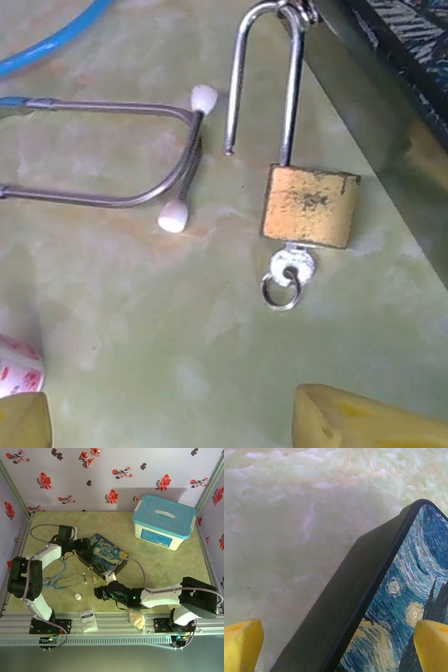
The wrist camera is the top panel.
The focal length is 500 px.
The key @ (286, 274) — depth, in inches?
7.3
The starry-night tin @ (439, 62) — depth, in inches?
4.1
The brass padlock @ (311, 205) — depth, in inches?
6.8
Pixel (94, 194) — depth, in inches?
9.2
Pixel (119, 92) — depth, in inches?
10.2
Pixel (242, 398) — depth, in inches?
6.8
